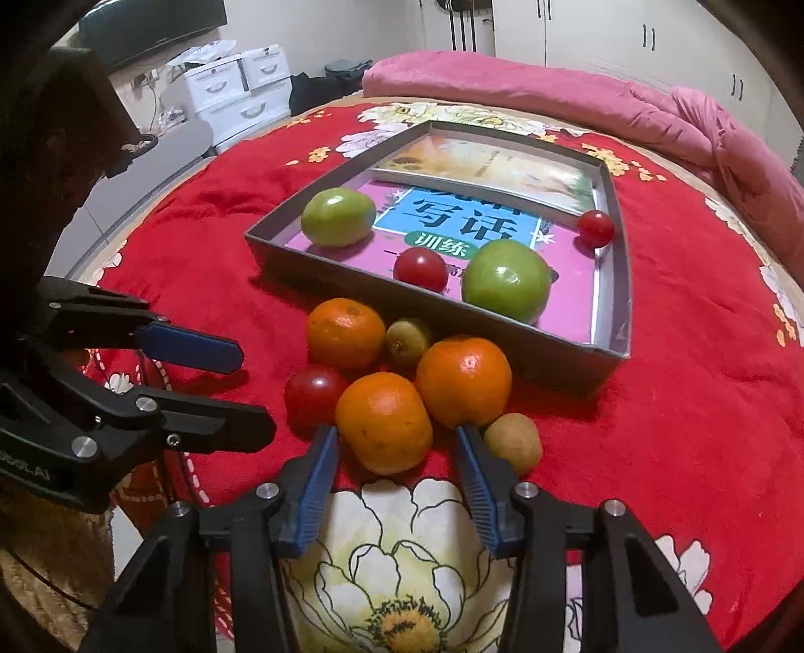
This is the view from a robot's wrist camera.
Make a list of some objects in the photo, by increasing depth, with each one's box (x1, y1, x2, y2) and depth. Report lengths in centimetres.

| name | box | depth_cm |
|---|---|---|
| orange fruit | [335, 372, 433, 476] | 10.9 |
| small brown fruit | [484, 413, 543, 476] | 11.2 |
| orange fruit | [416, 336, 512, 429] | 11.5 |
| gray cardboard box | [246, 121, 632, 396] | 12.1 |
| green fruit | [461, 239, 551, 323] | 12.6 |
| red cherry tomato | [284, 365, 349, 427] | 13.2 |
| orange fruit | [307, 298, 386, 369] | 13.7 |
| small brown fruit | [386, 318, 432, 368] | 14.1 |
| red cherry tomato | [393, 247, 449, 292] | 15.0 |
| red cherry tomato | [577, 210, 615, 249] | 17.5 |
| green fruit | [301, 187, 376, 248] | 17.5 |
| white plastic drawer | [215, 108, 290, 154] | 111.5 |

